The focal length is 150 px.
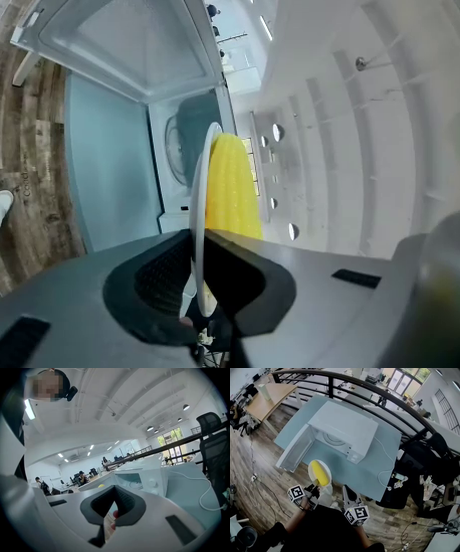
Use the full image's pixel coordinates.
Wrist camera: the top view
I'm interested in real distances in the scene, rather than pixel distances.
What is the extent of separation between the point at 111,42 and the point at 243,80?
5803mm

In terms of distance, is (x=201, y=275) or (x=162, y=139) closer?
(x=201, y=275)

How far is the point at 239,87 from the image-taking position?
190.19 inches

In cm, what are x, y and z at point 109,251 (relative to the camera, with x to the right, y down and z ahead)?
(-6.2, 4.0, 6.5)

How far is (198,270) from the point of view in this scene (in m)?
0.100

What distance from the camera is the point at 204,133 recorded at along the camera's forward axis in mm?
599

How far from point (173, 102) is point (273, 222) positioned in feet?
22.610

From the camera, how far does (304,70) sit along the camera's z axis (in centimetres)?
348.1

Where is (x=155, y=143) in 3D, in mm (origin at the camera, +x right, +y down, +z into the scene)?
(-206, -110, 374)

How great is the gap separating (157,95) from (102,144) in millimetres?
198

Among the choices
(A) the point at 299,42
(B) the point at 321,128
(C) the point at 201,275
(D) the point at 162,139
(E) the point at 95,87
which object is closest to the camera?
(C) the point at 201,275

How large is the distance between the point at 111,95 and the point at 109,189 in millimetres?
210

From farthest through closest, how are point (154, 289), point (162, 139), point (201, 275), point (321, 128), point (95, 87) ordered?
point (321, 128), point (162, 139), point (95, 87), point (201, 275), point (154, 289)

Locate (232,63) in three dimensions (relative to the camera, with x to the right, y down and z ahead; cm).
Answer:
(27.0, -417.1, 433.9)

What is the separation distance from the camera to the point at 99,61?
0.142 m

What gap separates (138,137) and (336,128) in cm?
461.0

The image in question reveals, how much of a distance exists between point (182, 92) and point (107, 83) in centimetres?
18.6

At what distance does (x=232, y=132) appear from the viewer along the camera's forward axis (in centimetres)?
35.8

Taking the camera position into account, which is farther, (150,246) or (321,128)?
(321,128)

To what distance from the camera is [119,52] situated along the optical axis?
0.146 meters

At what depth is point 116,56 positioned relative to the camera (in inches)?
5.97

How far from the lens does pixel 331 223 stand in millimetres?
4416

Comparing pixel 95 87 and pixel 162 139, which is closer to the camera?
pixel 95 87
